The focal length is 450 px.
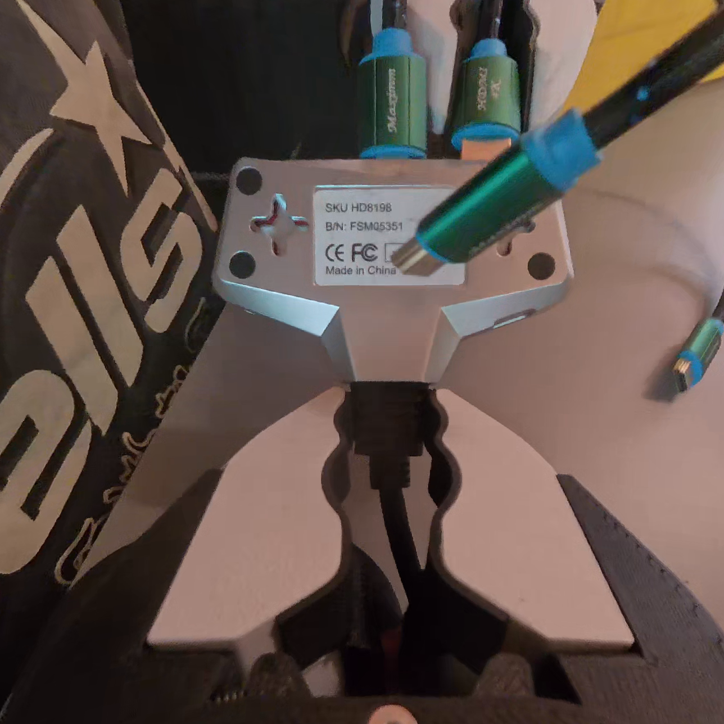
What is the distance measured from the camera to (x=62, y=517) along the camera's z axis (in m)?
0.17

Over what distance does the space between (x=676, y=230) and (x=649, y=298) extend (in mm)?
60

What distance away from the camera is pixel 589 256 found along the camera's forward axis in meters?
0.26

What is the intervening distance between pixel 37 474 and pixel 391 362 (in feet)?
0.42

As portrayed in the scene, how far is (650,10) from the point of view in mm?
302

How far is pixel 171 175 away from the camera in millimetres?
221

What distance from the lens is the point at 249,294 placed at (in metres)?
0.13

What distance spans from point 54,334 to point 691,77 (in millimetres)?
180

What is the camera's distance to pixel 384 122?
134 millimetres

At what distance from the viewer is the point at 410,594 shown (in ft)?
0.46

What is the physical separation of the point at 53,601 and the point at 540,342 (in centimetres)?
23.6

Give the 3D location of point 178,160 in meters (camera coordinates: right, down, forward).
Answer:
(-0.083, -0.090, 0.229)

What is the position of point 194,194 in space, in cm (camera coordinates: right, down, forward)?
(-8.1, -8.0, 24.4)

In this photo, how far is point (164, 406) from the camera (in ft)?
0.72

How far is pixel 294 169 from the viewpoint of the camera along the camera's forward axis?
0.13 metres

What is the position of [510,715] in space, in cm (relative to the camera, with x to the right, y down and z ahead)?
(1.7, 4.0, 4.5)
